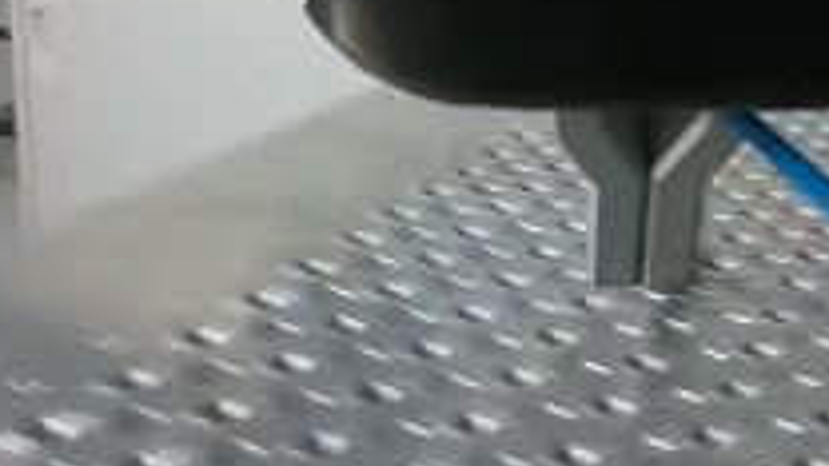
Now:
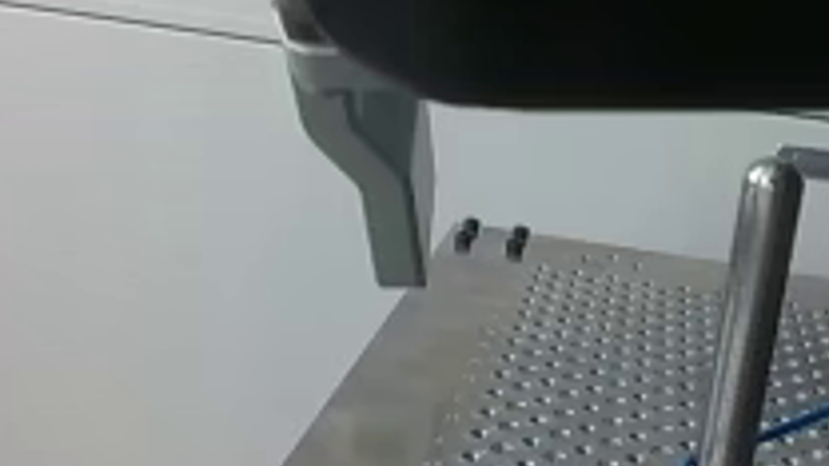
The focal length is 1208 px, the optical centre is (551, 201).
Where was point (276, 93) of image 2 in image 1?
out of view
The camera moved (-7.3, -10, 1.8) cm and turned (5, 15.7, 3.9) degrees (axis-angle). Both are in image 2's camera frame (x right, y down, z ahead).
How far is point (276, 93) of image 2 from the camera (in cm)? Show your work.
In image 1: out of view, so can't triangulate
Estimated depth ~ 121.4 cm
